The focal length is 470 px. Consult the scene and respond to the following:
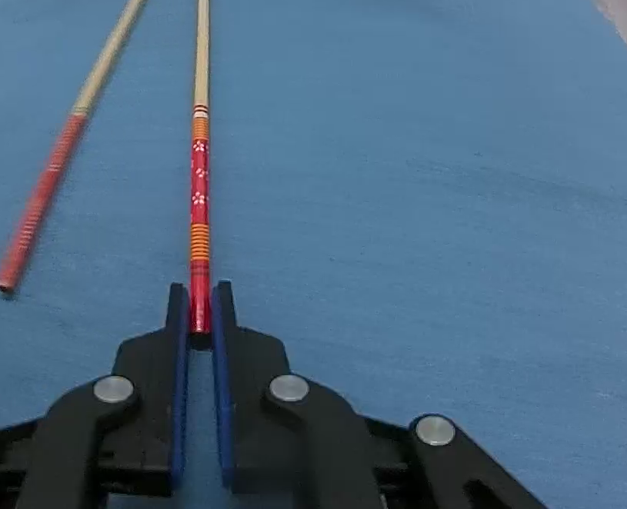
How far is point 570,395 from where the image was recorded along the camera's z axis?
12.5 centimetres

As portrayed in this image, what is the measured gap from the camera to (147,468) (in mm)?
66

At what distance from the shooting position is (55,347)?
12.3 centimetres

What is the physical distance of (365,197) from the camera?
0.517 feet

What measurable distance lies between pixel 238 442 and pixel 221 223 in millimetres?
88

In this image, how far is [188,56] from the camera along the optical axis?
0.635ft

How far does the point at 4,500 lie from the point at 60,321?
76 mm

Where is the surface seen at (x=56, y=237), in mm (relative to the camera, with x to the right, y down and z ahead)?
(-85, -4, 142)

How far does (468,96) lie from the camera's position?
0.188 m

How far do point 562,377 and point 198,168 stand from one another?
0.448ft

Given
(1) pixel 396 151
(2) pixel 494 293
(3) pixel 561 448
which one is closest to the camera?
(3) pixel 561 448

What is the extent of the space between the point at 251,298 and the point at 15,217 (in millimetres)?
91

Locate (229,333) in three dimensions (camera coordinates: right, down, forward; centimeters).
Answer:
(-1.8, 1.8, 10.3)

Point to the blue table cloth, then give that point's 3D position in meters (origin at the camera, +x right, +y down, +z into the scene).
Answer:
[428,142], at (0.045, -0.040, 0.172)

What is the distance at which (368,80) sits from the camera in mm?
189

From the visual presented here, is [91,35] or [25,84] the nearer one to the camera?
[25,84]

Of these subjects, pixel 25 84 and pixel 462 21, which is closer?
pixel 25 84

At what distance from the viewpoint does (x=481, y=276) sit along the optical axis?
14.4 cm
